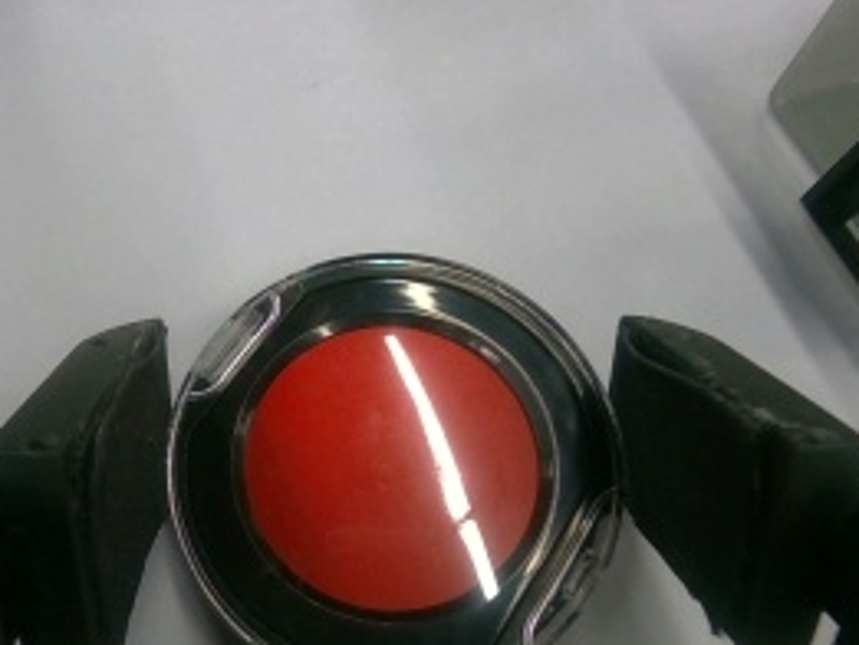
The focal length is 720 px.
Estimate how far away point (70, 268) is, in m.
0.120
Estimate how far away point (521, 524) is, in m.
0.085
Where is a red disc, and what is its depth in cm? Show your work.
Position in the image: (390, 455)
Edges: (245, 468), (538, 468)
Size in the image = 538 - 245 = 293 px
Actual size ≈ 3.6 cm
Depth = focal length * actual size / size in the image = 720 * 3.6 / 293 = 8.8 cm
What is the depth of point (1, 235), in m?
0.122
